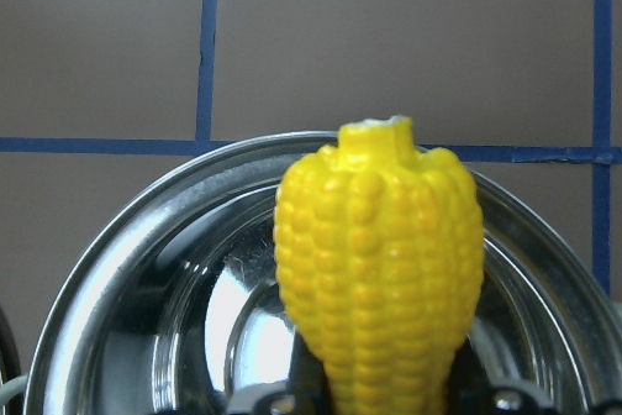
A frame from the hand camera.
Input: what depth is the corn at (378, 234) at
Measure in cm. Roughly is fine.
Output: Somewhere near 13 cm.
Input: Where does the corn lie vertically with respect to the gripper's line of approach, according to the wrist camera in cm? Roughly is fine.
Output: Go 4 cm up.
